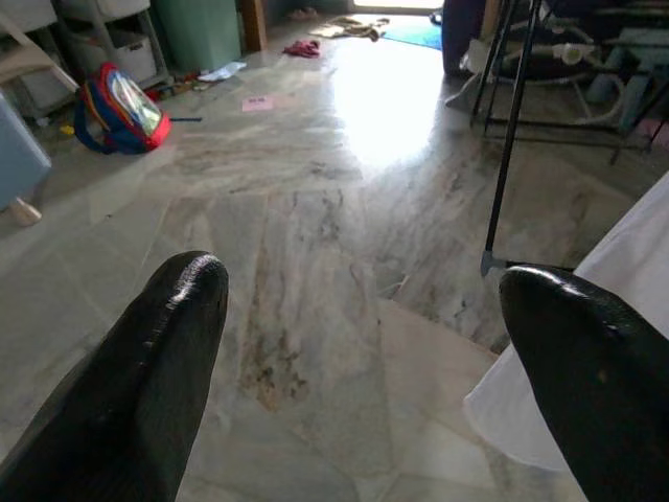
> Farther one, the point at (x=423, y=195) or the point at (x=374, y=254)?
Out of the point at (x=423, y=195) and the point at (x=374, y=254), the one further from the camera is the point at (x=423, y=195).
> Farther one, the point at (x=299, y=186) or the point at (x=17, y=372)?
Out of the point at (x=299, y=186) and the point at (x=17, y=372), the one further from the camera is the point at (x=299, y=186).
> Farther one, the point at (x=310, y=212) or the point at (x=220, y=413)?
Out of the point at (x=310, y=212) and the point at (x=220, y=413), the one further from the camera is the point at (x=310, y=212).
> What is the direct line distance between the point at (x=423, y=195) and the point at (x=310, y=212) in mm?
The segment joining the point at (x=423, y=195) and the point at (x=310, y=212) has a length of 368 millimetres.
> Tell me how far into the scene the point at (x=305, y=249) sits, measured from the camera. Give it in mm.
Looking through the camera, the point at (x=305, y=249) is about 1187 millimetres away.
